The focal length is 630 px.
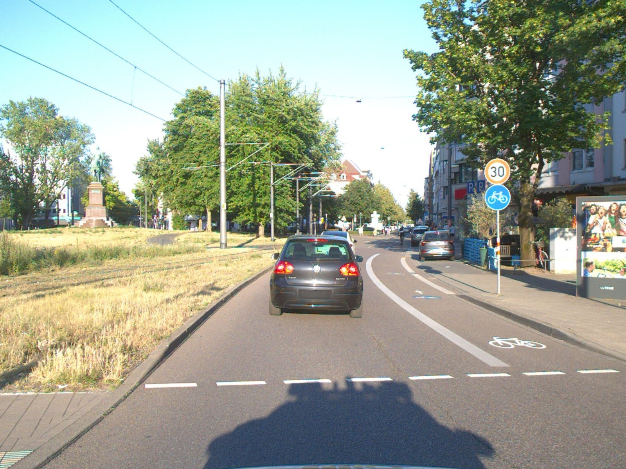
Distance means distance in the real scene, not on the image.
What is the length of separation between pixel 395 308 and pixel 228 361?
21.2 feet

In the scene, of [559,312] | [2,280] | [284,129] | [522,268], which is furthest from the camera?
[284,129]

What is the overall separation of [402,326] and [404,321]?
539 mm

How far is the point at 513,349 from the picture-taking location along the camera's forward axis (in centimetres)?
885

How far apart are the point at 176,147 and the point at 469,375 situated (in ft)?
219

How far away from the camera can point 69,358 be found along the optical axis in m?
6.76

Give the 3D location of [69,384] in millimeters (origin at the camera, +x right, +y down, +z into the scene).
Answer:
(-2360, 1387, 6147)

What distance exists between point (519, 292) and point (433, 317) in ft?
15.8

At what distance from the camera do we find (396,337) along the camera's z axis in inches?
379

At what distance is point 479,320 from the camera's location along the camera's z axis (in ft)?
38.4

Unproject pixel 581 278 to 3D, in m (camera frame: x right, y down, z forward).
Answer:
(6.50, 1.02, 15.25)

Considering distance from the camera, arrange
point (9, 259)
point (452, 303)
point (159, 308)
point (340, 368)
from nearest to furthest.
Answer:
point (340, 368), point (159, 308), point (452, 303), point (9, 259)

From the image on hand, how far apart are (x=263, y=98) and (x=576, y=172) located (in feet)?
105

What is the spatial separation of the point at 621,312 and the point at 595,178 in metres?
26.2

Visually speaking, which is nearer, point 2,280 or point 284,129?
point 2,280

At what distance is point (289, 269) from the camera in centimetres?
1097

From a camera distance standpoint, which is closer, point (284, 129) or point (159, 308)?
point (159, 308)

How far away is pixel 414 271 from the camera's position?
25866 mm

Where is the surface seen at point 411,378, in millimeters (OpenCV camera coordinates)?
(1086, 1517, 6999)

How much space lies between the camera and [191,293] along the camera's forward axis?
13578 mm

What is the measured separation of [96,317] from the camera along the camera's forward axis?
9110mm

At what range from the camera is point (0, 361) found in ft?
22.7

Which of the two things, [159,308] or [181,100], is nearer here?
[159,308]
